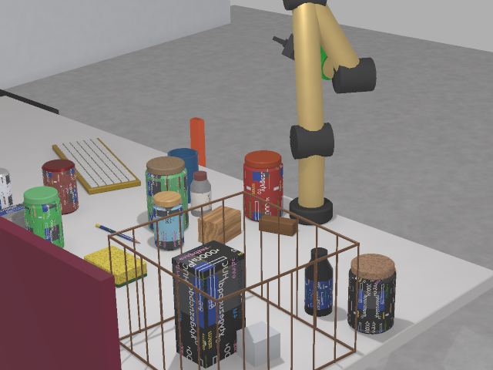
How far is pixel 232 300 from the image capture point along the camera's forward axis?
59.93 inches

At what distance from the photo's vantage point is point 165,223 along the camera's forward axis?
6.234 feet

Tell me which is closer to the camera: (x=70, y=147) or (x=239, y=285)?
(x=239, y=285)

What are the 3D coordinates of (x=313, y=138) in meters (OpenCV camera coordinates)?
(0.141, -0.098, 1.972)

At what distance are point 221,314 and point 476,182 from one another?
2.884 meters

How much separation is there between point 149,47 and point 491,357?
14.227 ft

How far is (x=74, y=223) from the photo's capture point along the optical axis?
206.3 cm

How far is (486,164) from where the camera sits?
438.6 centimetres

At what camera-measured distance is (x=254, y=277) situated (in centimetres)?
181.5

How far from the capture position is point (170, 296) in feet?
5.737

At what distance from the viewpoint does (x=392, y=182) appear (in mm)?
4197

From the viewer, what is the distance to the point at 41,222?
1883 millimetres

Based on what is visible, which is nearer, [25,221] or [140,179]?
[25,221]

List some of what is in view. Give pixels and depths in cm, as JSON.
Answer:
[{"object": "jar", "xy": [263, 183], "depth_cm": 201.5}, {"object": "keyboard", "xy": [96, 166], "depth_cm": 234.8}]

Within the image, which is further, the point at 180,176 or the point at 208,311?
the point at 180,176

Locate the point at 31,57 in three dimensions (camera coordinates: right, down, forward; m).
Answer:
(-1.337, -0.795, 5.825)

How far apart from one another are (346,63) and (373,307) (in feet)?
2.042

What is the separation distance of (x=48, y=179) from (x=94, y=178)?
0.670ft
